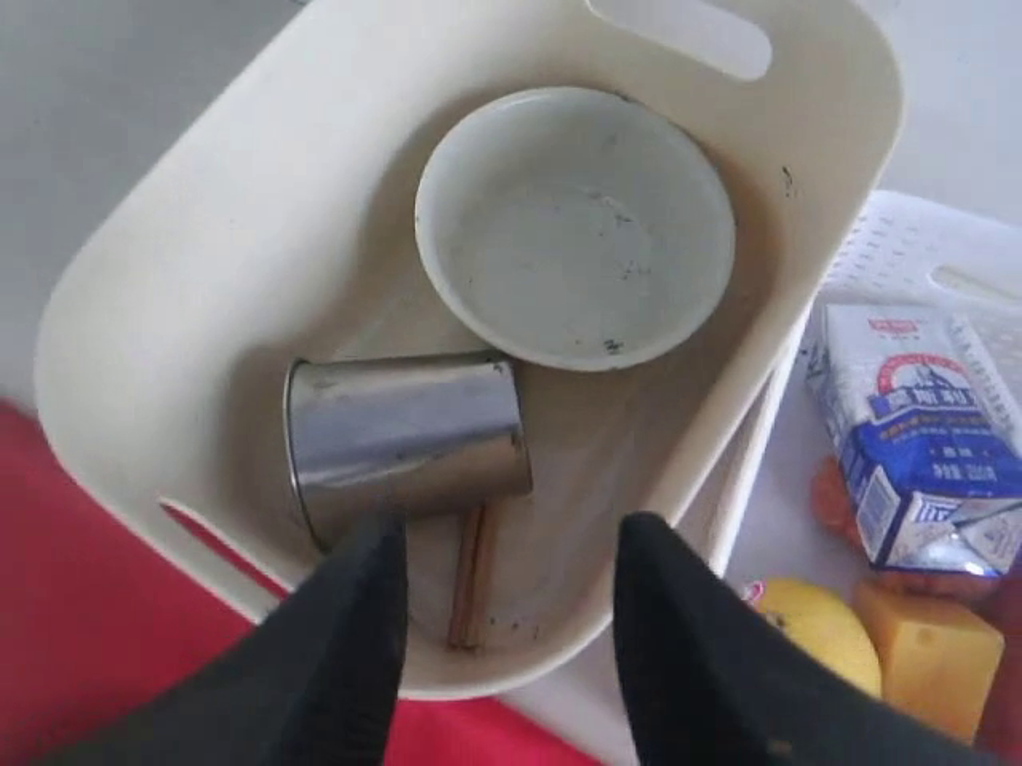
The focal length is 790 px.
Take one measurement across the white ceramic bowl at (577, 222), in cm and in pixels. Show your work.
Actual size ≈ 12.5 cm
Edges: (415, 229), (733, 229)
Apparent size = 733 − 415 = 318 px
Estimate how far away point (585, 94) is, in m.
0.33
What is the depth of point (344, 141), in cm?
29.3
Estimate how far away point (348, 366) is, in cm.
29.1
